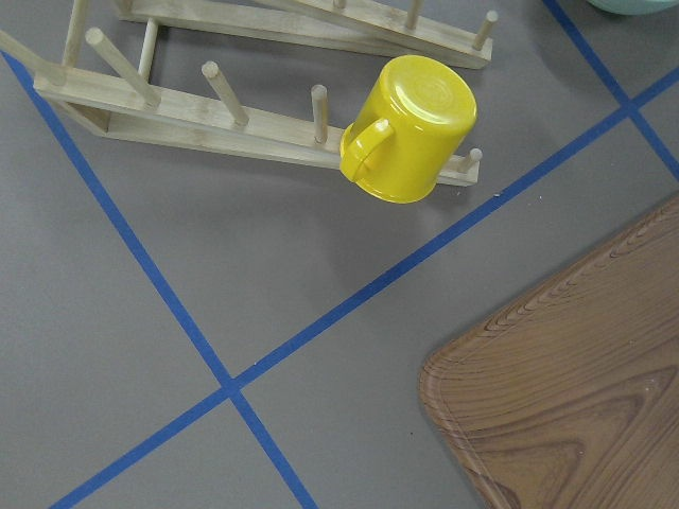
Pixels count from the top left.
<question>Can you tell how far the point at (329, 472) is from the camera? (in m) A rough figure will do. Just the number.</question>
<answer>0.38</answer>
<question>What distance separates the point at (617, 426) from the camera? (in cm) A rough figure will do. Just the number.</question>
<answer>38</answer>
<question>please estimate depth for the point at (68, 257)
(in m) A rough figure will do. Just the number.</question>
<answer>0.39</answer>
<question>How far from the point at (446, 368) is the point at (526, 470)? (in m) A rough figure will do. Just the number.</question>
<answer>0.10</answer>
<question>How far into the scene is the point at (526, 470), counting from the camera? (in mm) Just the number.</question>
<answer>373</answer>
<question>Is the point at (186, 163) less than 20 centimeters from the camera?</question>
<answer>no</answer>
